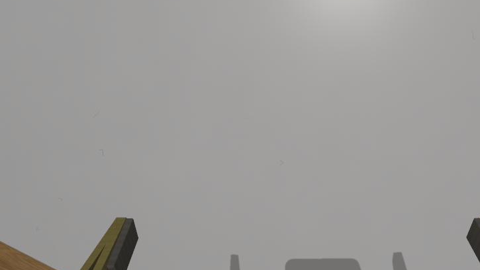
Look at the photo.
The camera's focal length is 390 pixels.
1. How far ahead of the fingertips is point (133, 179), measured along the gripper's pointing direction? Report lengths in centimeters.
Roughly 13.4 cm ahead of the tips.
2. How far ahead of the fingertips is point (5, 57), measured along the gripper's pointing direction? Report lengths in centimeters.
Roughly 18.9 cm ahead of the tips.
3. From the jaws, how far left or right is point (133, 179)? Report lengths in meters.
0.107 m to the left, roughly.
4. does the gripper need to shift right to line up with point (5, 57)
No
